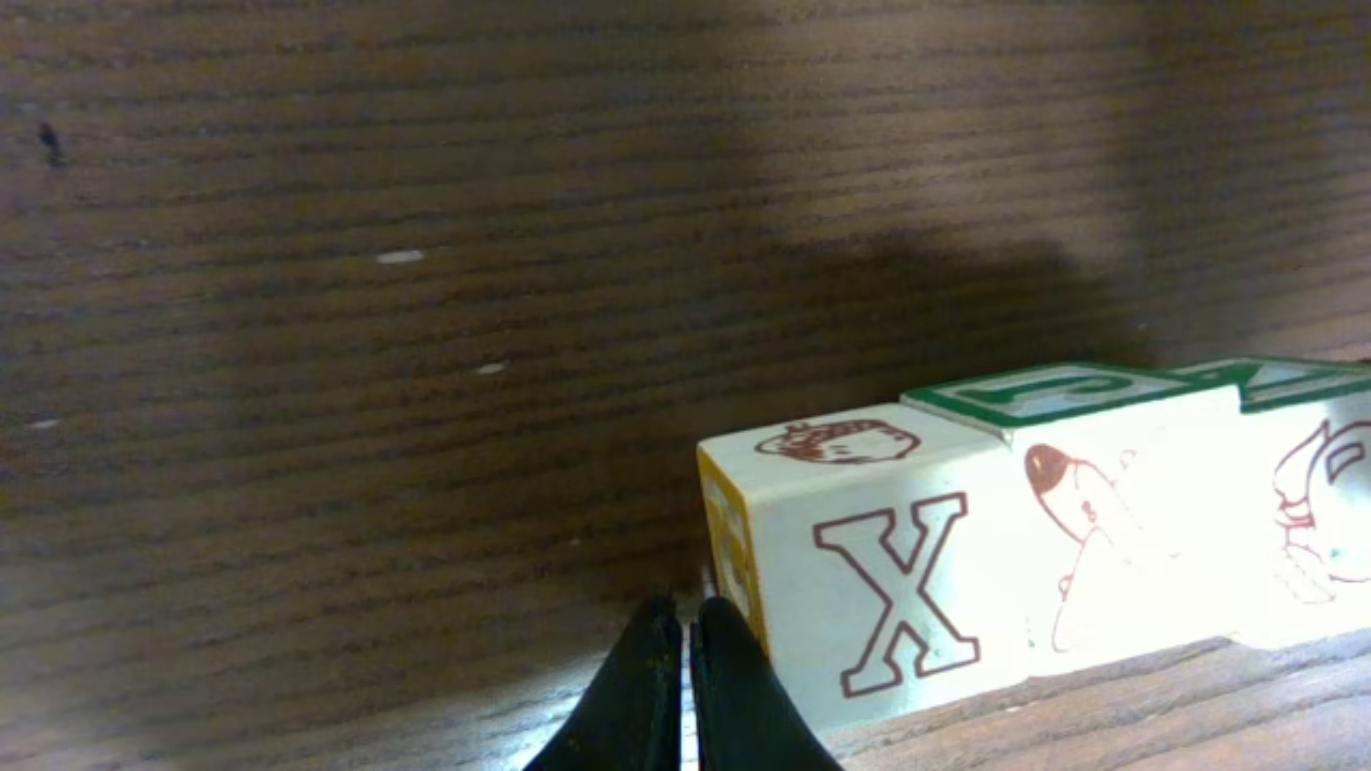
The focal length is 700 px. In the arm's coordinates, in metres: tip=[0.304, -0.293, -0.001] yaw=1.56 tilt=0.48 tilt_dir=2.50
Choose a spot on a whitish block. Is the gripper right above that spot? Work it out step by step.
Whitish block: pixel (864, 521)
Spot straight below the gripper: (669, 612)
Gap right in the picture ~ 0.016 m
Gap up in the picture ~ 0.020 m
Picture right, in the arm's axes = (cos(yaw), sin(yaw)) = (cos(1.56), sin(1.56)) = (0.011, 1.000)
Picture up, in the arm's axes = (-sin(yaw), cos(yaw)) = (-1.000, 0.011)
Move = gap right * picture right + gap up * picture up = 0.016 * (0.011, 1.000) + 0.020 * (-1.000, 0.011) = (-0.020, 0.016) m
Target = tip + move = (0.304, -0.293) + (-0.020, 0.016) = (0.284, -0.277) m
Length of the move = sqrt((-0.020)**2 + 0.016**2) = 0.026 m
Lined up (within 0.02 m)? 0.026 >= 0.02, so no
